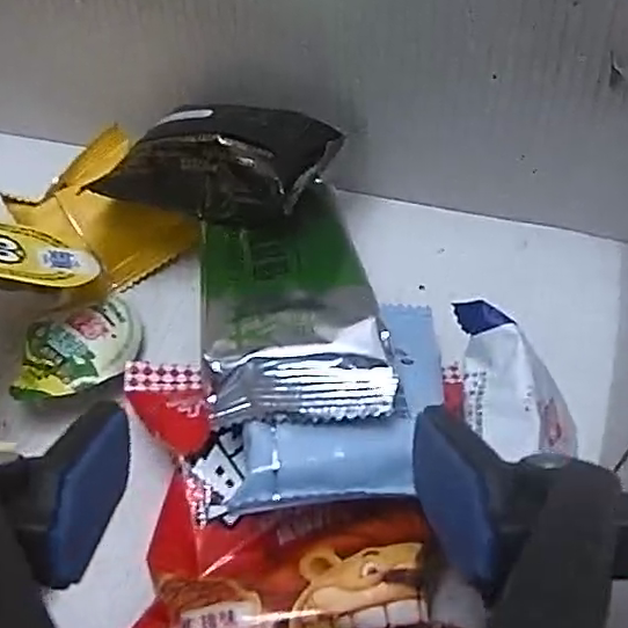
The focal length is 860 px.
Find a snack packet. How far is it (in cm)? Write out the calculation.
Pixel: (294, 340)
Edge pixels: (203, 324), (374, 299)
Size in the image = sqrt((374 - 203)^2 + (324 - 299)^2) = 173 px
True size: about 4.5 cm
Depth = focal length * true size / size in the image = 860 * 4.5 / 173 = 22.4 cm
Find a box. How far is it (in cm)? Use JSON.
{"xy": [533, 119], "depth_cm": 26.3}
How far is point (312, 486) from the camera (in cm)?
19.8
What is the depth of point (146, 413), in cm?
24.5
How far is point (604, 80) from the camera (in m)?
0.242
